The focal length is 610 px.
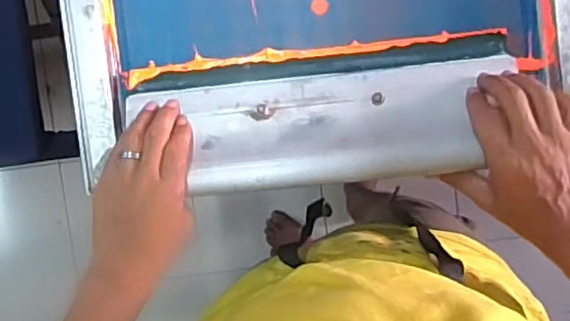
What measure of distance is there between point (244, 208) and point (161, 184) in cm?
84.4

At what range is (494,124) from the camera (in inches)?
19.47

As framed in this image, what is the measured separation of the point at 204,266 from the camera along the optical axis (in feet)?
4.38

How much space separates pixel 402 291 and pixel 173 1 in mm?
336

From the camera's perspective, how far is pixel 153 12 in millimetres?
568

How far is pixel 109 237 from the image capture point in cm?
48.7

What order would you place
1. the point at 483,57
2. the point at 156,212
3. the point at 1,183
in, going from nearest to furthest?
the point at 156,212
the point at 483,57
the point at 1,183

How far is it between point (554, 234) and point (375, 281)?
0.510ft

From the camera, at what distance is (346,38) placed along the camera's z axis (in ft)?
1.84

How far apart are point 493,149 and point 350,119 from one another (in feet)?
0.39

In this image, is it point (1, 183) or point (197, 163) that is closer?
point (197, 163)

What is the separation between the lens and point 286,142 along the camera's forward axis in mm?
523

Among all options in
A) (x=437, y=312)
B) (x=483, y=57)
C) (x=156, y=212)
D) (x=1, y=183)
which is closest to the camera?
(x=437, y=312)

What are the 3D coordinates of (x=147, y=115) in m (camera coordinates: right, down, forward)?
(-0.118, -0.038, 0.517)

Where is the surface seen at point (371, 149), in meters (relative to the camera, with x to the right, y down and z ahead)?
(0.071, -0.009, 0.510)

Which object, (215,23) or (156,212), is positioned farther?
(215,23)

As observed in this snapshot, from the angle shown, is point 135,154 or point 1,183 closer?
point 135,154

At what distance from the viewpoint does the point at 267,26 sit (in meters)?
0.56

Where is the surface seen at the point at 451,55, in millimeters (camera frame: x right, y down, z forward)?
(148, -94, 550)

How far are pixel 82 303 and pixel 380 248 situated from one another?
10.07 inches

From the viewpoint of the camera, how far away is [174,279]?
133.3 centimetres

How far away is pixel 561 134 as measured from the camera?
482mm

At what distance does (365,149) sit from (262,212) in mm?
843
